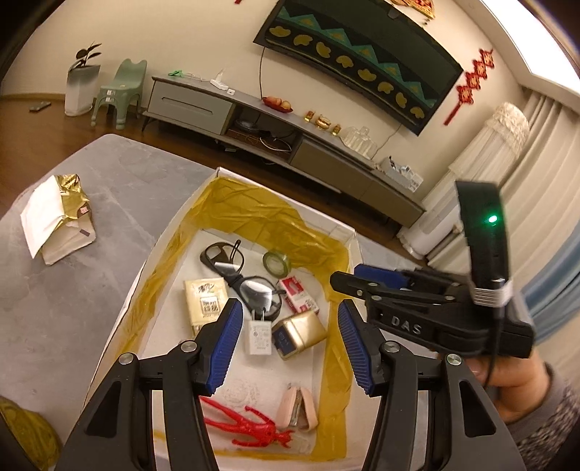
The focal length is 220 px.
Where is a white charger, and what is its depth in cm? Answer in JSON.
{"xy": [260, 337], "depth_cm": 25.0}
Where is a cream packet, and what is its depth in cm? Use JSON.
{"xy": [204, 300], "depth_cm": 24.8}
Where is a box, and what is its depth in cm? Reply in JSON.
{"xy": [174, 232], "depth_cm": 20.3}
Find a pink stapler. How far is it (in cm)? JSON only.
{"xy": [298, 407], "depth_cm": 20.8}
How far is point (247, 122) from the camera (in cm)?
140.9
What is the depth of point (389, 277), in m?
0.20
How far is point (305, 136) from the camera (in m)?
1.30
